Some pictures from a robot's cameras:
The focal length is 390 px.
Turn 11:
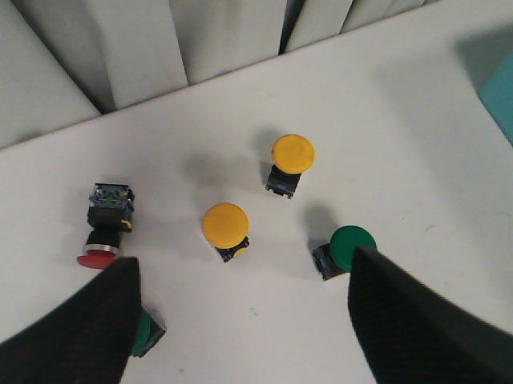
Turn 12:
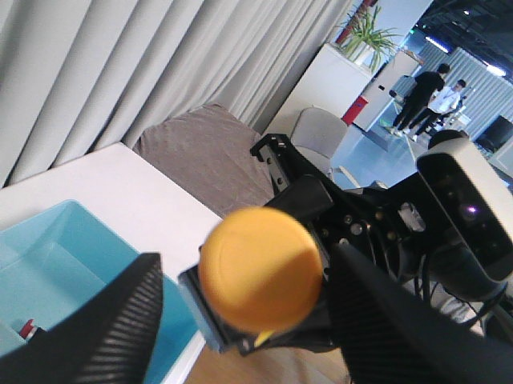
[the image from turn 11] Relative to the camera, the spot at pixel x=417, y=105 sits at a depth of 0.463 m.
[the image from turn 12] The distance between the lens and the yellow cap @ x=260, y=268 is 0.109 m.
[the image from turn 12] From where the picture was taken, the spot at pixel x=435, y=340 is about 0.072 m away.
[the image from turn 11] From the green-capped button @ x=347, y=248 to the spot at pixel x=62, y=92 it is 0.306 m.
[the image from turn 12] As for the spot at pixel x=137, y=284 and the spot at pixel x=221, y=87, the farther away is the spot at pixel x=221, y=87.
